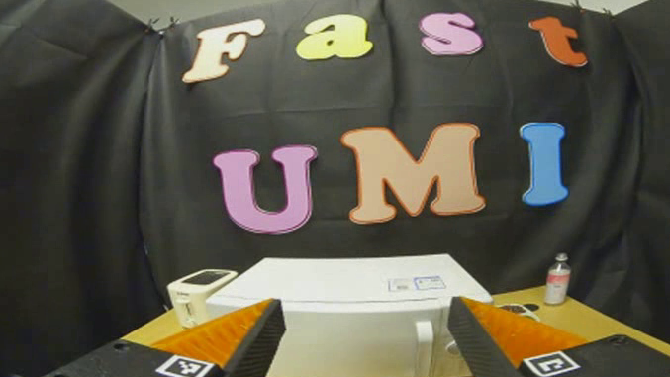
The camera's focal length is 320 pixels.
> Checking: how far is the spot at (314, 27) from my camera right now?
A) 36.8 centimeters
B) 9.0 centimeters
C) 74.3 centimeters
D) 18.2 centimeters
C
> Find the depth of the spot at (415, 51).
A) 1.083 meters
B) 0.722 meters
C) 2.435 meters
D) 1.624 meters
B
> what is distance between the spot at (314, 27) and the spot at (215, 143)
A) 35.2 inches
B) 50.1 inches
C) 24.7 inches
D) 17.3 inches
D
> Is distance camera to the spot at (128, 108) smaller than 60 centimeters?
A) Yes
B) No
B
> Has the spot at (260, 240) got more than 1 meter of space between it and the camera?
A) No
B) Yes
A
